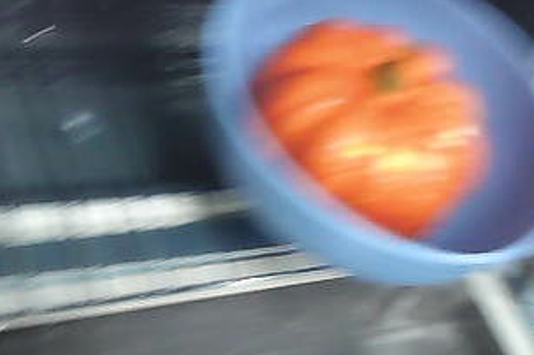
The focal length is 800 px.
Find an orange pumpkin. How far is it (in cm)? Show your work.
Location: (368, 108)
Endpoints: (298, 35), (460, 198)
Size in the image = sqrt((460 - 298)**2 + (198 - 35)**2) = 230 px
Actual size ~ 8.2 cm
Depth = focal length * actual size / size in the image = 800 * 8.2 / 230 = 28.5 cm
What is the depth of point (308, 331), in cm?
38.0
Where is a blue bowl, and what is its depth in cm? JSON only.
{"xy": [527, 202], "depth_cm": 28.7}
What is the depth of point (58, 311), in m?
0.30
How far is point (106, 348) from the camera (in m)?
0.34
